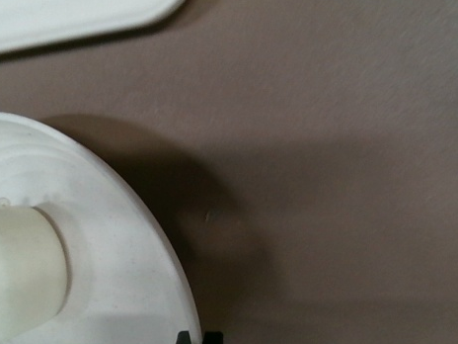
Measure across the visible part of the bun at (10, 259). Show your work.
Physical span ≈ 5.7 cm
Edges: (10, 207), (10, 338)
Span in pixels = 338 - 207 = 131 px
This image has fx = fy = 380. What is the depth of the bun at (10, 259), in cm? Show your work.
Depth = focal length × physical span / span in pixels = 380 × 5.7 / 131 = 16.5 cm
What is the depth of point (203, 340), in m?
0.152
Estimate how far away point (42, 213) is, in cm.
17.8
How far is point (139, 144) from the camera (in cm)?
16.9
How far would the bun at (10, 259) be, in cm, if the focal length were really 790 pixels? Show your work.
Depth = focal length × physical span / span in pixels = 790 × 5.7 / 131 = 34.4 cm
